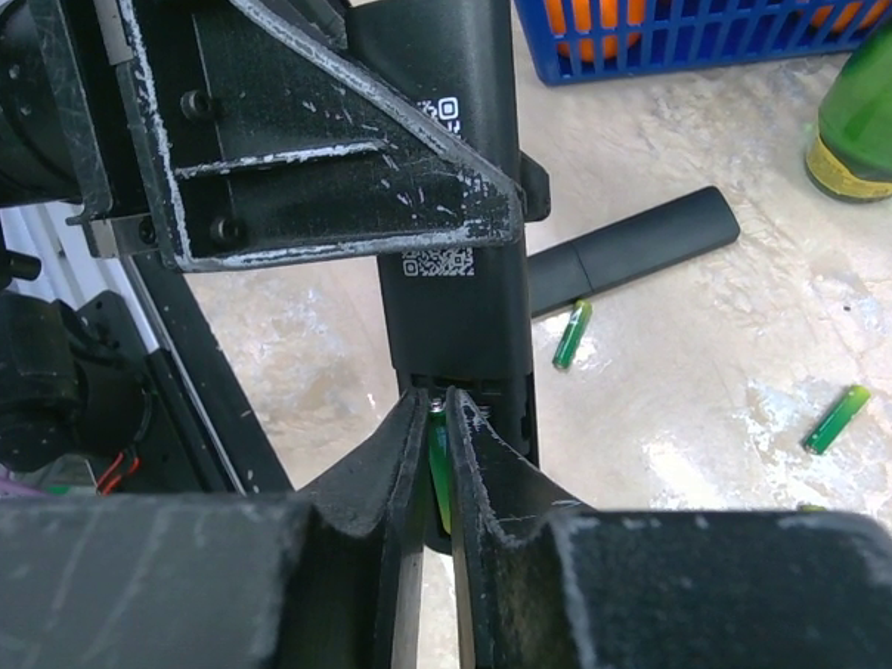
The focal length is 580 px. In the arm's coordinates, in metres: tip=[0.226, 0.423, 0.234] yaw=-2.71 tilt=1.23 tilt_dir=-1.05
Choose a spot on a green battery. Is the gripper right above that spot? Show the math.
Green battery: pixel (857, 396)
Where the gripper would land: (434, 400)
Error right in the picture ≈ 0.181 m
Error up in the picture ≈ 0.037 m
Picture right, in the arm's axes = (cos(yaw), sin(yaw)) = (cos(-2.71), sin(-2.71)) = (-0.908, -0.418)
Picture up, in the arm's axes = (-sin(yaw), cos(yaw)) = (0.418, -0.908)
Move = error right × picture right + error up × picture up = 0.181 × (-0.908, -0.418) + 0.037 × (0.418, -0.908) = (-0.149, -0.109) m
Target = tip + move = (0.226, 0.423) + (-0.149, -0.109) = (0.077, 0.314) m
Length of the move = √((-0.149)² + (-0.109)²) = 0.185 m
Lined up (within 0.02 m)? 0.185 ≥ 0.02, so no
